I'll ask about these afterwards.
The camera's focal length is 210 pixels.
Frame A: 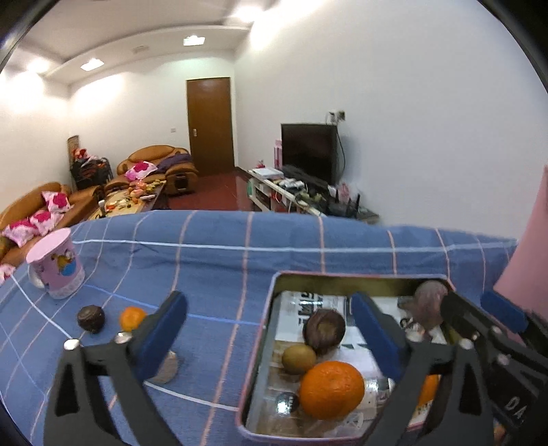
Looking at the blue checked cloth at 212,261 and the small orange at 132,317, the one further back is the blue checked cloth.
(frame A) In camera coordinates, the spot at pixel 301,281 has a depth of 20.6 centimetres.
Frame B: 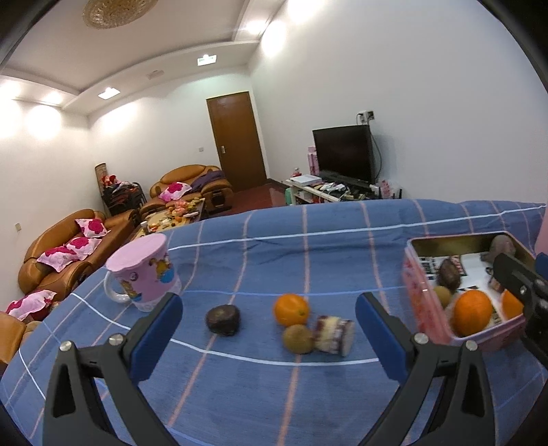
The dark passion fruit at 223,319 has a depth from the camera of 19.5 centimetres.
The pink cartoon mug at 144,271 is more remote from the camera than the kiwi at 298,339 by 6.9 centimetres.
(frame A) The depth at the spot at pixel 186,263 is 25.4 centimetres.
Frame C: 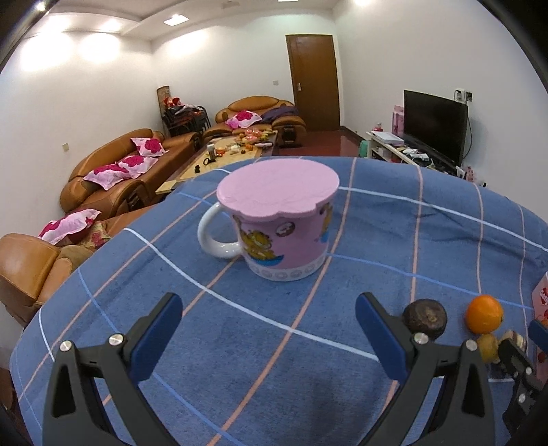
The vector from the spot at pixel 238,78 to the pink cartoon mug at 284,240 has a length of 422.5 centimetres.
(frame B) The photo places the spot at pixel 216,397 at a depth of 13.6 centimetres.
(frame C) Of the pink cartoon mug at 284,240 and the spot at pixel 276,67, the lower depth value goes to the pink cartoon mug at 284,240.
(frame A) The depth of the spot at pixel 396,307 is 19.5 centimetres.
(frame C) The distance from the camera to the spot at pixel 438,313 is 10.9 centimetres.
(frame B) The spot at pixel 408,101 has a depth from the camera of 91.6 centimetres.
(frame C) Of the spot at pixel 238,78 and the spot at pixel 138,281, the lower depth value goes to the spot at pixel 138,281.
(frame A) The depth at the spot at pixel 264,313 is 15.7 centimetres.
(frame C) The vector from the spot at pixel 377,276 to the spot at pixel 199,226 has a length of 17.3 centimetres.
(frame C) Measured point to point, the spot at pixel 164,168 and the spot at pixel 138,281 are 229.4 centimetres apart.
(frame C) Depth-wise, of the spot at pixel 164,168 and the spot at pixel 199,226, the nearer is the spot at pixel 199,226.
